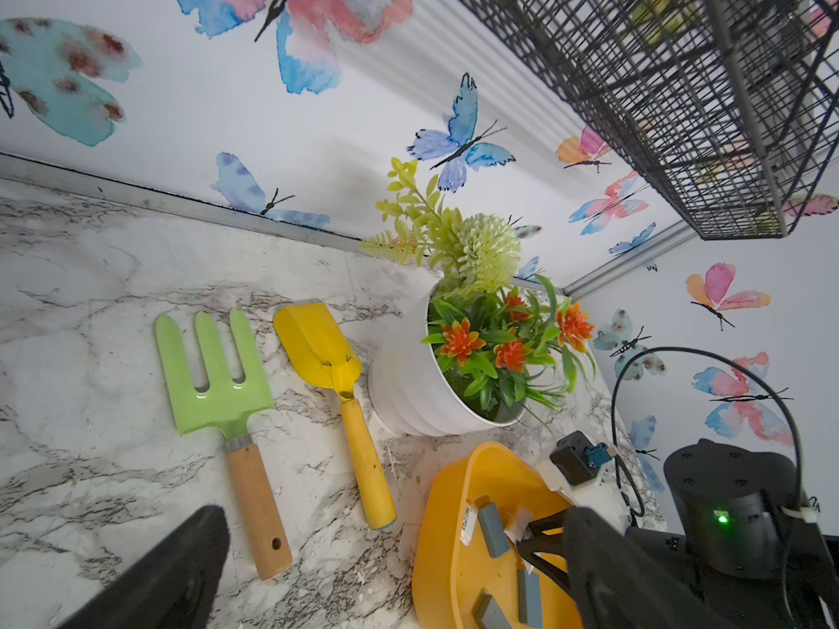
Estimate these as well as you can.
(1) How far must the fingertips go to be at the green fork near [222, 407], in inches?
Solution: 8.5 in
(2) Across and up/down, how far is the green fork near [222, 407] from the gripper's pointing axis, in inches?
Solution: 5.1 in left, then 3.5 in down
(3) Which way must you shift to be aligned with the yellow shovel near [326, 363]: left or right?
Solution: Left
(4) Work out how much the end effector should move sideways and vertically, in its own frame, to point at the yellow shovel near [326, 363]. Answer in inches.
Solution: 2.3 in left, then 3.3 in down
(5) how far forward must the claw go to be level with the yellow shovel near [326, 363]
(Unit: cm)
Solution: 20.0 cm
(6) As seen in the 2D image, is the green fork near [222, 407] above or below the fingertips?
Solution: Above
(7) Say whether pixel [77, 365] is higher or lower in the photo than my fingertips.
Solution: Higher
